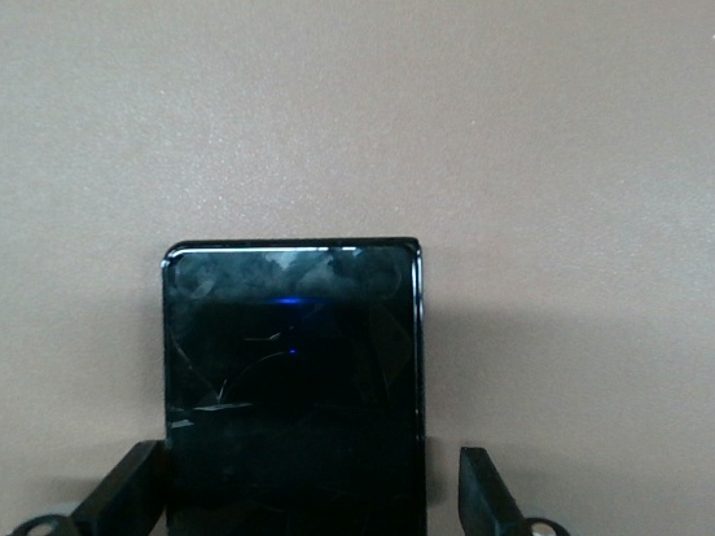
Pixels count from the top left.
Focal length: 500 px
**Question:** Find the real distance, not the image one, between the spot at 460,372 and the long slim black phone @ 292,379. Measure in cm.
**Answer:** Looks like 5.2 cm.

**Question:** What depth does the camera see the spot at 211,207 at (cm)?
**Answer:** Looks like 14.6 cm.

**Question:** Is the long slim black phone @ 292,379 nearer than 29 cm to the camera or not? Reply YES or NO.
**Answer:** YES

**Question:** Work out which of the spot at 619,218 and the spot at 330,332 is closer to the camera.
**Answer:** The nearer one is the spot at 330,332.

